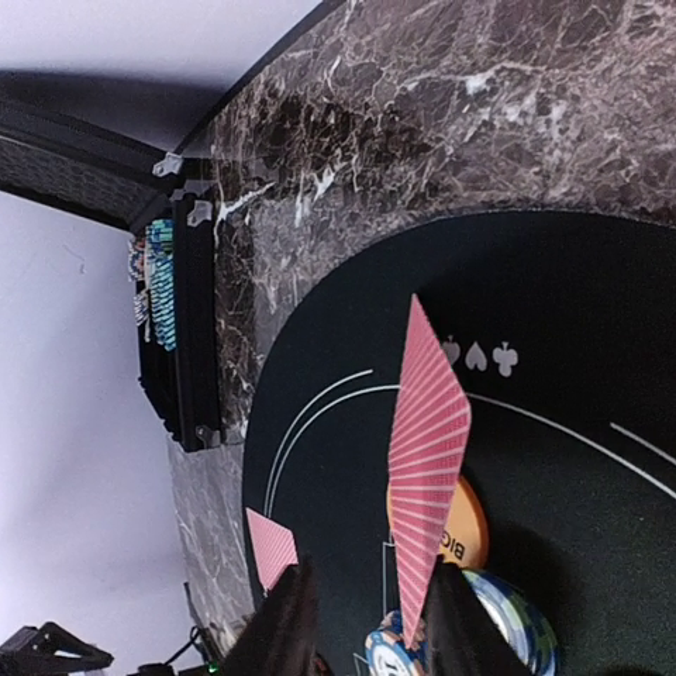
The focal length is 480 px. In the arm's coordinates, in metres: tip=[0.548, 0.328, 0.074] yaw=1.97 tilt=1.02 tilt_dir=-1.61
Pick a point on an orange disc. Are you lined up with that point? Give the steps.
Orange disc: at (462, 545)
Where the gripper would land if it went straight down: (527, 518)
Gap right in the picture ≈ -0.022 m
Gap up in the picture ≈ -0.017 m
Picture right, in the arm's axes = (cos(yaw), sin(yaw)) = (cos(1.97), sin(1.97)) = (-0.389, 0.921)
Picture up, in the arm's axes = (-sin(yaw), cos(yaw)) = (-0.921, -0.389)
Move = gap right · picture right + gap up · picture up = -0.022 · (-0.389, 0.921) + (-0.017) · (-0.921, -0.389) = (0.024, -0.014) m
Goal = tip + move = (0.548, 0.328) + (0.024, -0.014) = (0.572, 0.314) m
Distance to move = √(0.024² + (-0.014)²) = 0.028 m
Lined up (within 0.02 m)? 0.028 ≥ 0.02, so no
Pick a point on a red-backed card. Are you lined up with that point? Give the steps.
Red-backed card: at (431, 426)
Where the gripper would land if it went straight down: (527, 518)
Gap right in the picture ≈ -0.024 m
Gap up in the picture ≈ 0.024 m
Picture right, in the arm's axes = (cos(yaw), sin(yaw)) = (cos(1.97), sin(1.97)) = (-0.389, 0.921)
Picture up, in the arm's axes = (-sin(yaw), cos(yaw)) = (-0.921, -0.389)
Move = gap right · picture right + gap up · picture up = -0.024 · (-0.389, 0.921) + 0.024 · (-0.921, -0.389) = (-0.013, -0.031) m
Goal = tip + move = (0.548, 0.328) + (-0.013, -0.031) = (0.535, 0.297) m
Distance to move = √((-0.013)² + (-0.031)²) = 0.034 m
Lined up (within 0.02 m)? 0.034 ≥ 0.02, so no
